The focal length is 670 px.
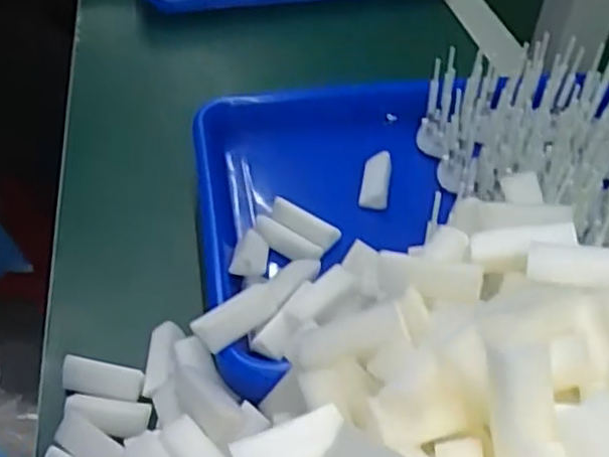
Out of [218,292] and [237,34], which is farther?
[237,34]

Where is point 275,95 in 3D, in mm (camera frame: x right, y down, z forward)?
(-22, -102, 511)

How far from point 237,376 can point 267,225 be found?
115mm

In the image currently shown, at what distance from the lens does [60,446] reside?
34.6 centimetres

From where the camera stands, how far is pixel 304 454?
0.252 m

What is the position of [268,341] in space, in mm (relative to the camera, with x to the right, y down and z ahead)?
(-19, 59, 346)

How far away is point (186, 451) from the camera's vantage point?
0.311 metres

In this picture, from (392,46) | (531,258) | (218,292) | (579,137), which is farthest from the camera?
(392,46)

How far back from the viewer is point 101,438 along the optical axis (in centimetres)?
34.4

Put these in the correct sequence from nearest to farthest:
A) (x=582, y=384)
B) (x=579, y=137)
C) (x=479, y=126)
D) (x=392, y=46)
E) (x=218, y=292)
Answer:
(x=582, y=384) < (x=218, y=292) < (x=579, y=137) < (x=479, y=126) < (x=392, y=46)

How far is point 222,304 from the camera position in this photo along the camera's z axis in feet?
1.178

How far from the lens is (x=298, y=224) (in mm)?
424

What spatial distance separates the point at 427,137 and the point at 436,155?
16 mm

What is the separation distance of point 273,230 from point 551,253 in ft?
0.596

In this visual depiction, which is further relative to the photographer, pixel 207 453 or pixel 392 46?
pixel 392 46

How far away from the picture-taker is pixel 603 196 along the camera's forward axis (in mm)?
468

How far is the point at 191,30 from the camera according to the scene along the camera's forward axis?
720 millimetres

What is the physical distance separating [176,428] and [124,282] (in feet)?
1.944

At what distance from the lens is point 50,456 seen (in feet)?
1.128

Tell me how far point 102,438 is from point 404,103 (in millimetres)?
327

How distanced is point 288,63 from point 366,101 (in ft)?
0.751

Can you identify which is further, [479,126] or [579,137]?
[479,126]

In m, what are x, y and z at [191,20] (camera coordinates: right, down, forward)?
(-0.122, -0.225, 0.719)
